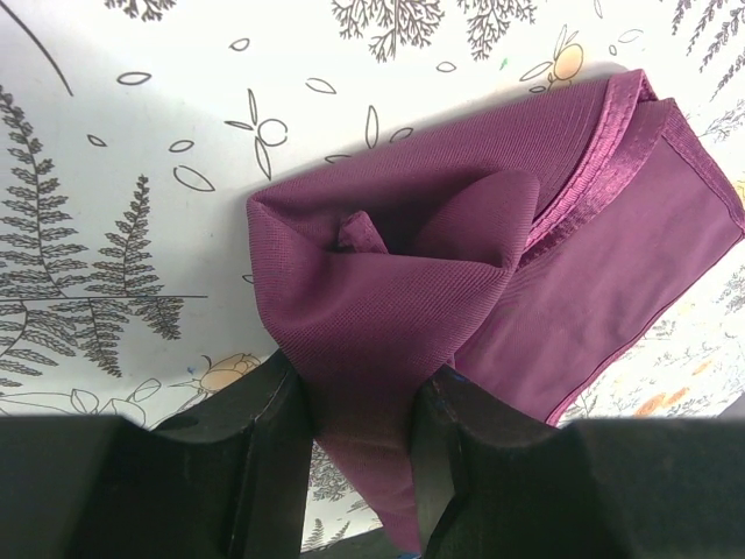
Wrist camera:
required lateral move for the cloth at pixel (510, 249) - Right.
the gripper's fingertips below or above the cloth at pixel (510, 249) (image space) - Below.
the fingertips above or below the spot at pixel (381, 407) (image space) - Above.
